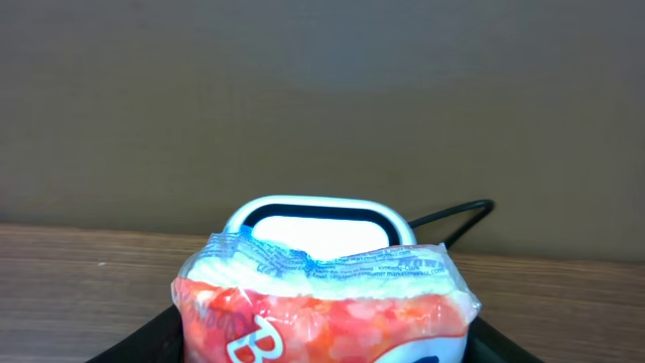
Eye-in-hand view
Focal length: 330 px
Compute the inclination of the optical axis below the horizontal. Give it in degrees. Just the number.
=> 35
